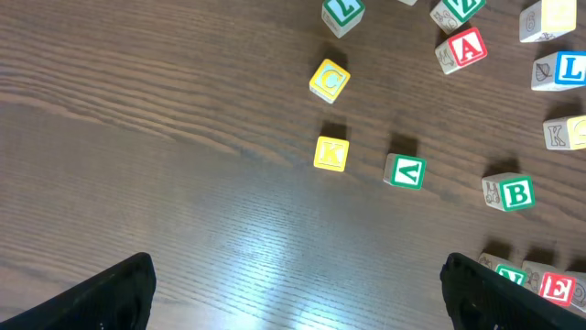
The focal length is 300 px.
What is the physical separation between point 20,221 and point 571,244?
615mm

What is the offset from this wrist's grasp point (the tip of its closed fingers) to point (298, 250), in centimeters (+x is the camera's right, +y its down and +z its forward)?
(0.4, 6.0, 23.4)

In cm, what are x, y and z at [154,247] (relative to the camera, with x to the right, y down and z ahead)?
(-16.1, 9.3, 33.8)

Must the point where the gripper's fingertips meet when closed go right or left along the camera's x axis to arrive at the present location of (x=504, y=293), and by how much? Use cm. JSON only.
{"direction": "right", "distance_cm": 4.7}

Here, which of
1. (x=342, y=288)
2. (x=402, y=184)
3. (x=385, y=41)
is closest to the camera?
(x=402, y=184)

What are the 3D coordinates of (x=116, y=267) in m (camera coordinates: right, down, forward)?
(-0.050, 0.029, 0.083)

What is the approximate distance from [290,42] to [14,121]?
0.327 meters

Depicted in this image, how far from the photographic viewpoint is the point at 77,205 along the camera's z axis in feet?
1.112

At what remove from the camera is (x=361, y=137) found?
31.6 cm

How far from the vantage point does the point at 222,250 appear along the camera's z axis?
33.3 centimetres

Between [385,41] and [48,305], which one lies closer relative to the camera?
[48,305]

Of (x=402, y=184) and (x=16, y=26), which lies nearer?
(x=402, y=184)

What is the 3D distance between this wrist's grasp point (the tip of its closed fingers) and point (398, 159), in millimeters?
220

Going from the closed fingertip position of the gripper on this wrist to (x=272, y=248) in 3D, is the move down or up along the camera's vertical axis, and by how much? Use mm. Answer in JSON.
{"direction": "down", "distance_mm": 59}

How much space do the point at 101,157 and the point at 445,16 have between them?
39.3 cm

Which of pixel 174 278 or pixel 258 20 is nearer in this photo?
pixel 258 20

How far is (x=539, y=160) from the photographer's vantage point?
0.308 m

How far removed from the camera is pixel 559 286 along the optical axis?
285mm

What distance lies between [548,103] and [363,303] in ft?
0.942

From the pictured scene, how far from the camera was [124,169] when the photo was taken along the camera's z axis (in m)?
0.333

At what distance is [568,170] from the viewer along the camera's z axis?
0.307 metres

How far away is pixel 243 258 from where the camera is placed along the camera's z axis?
333 mm

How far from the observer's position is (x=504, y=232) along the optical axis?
0.315m

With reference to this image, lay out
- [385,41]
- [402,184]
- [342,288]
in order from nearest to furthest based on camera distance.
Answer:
[402,184] < [385,41] < [342,288]

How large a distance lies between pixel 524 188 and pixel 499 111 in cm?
8.2

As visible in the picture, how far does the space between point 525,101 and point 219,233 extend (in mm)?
354

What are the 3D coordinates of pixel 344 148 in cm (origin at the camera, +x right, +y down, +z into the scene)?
(4.8, -1.6, 28.8)
